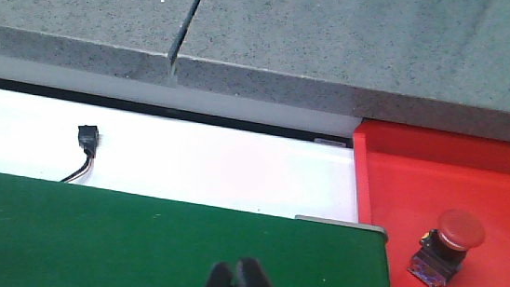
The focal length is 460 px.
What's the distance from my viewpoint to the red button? 38.1 centimeters
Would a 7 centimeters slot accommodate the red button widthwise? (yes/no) Yes
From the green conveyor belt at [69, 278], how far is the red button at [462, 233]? 31.2 centimeters
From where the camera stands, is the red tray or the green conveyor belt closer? The green conveyor belt
